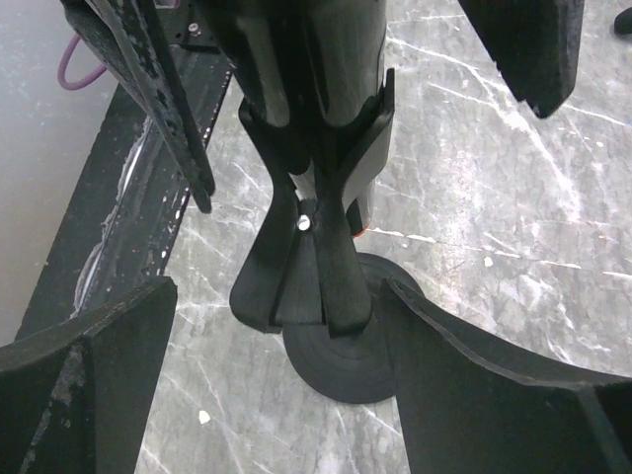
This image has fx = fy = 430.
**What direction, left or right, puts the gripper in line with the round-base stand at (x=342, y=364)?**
Right.

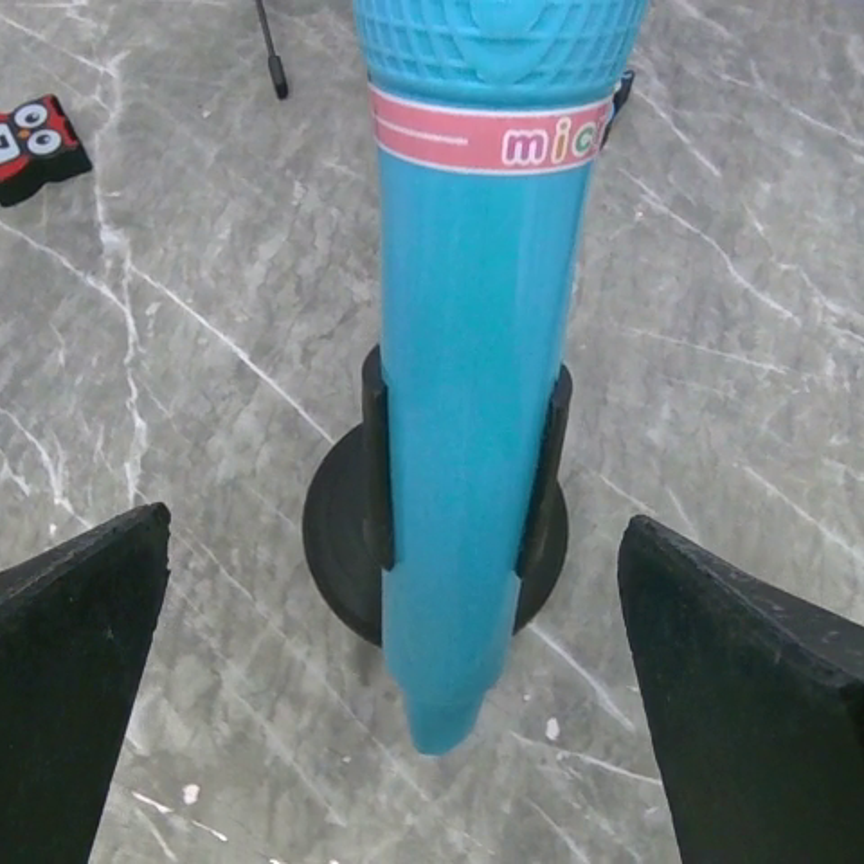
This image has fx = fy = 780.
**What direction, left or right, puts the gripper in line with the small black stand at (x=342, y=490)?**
Left.

